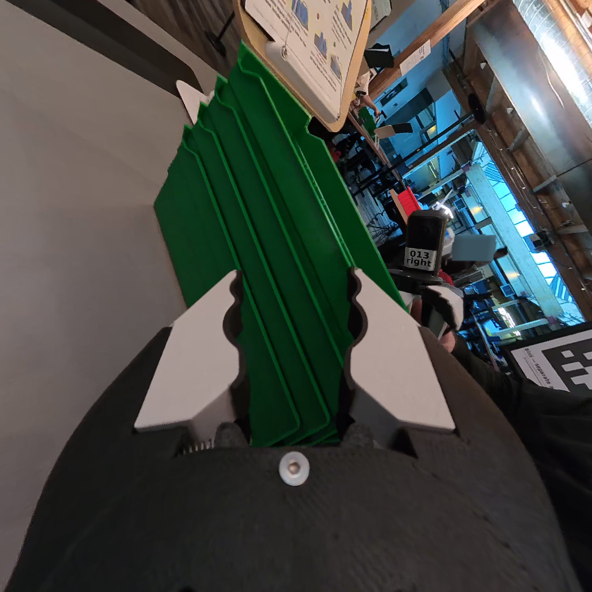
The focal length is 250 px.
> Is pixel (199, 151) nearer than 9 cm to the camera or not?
no
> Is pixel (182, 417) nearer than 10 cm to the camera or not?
yes
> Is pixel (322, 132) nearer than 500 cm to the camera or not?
yes
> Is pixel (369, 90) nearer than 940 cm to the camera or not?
yes
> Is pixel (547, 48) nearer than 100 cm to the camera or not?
no
